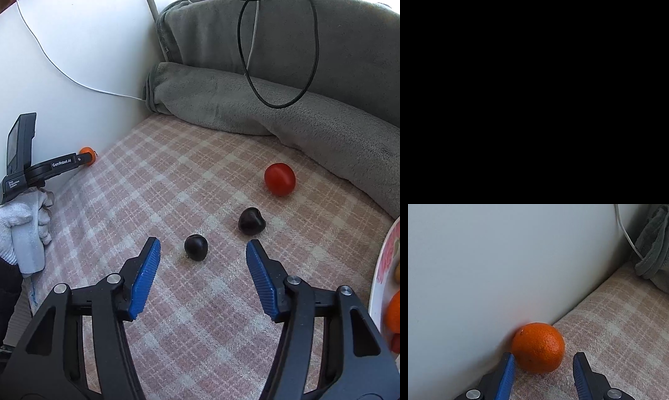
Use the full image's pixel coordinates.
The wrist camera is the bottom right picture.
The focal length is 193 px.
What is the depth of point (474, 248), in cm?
6.2
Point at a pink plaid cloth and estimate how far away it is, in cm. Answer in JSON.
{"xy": [658, 350], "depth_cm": 15.3}
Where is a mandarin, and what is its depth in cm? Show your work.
Location: (537, 347)
Edge pixels: (510, 347), (565, 349)
Apparent size = sqrt((565 - 510)^2 + (349 - 347)^2) = 55 px
Physical size ≈ 3.5 cm
Depth = focal length * physical size / apparent size = 193 * 3.5 / 55 = 12.3 cm
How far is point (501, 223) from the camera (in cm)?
6.5
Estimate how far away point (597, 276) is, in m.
0.199
